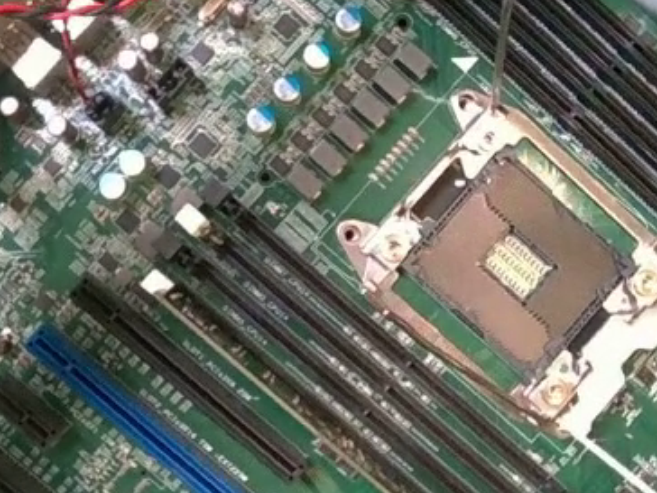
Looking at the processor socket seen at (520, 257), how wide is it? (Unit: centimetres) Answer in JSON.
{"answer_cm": 5.9}
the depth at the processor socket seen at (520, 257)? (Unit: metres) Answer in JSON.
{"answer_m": 0.233}
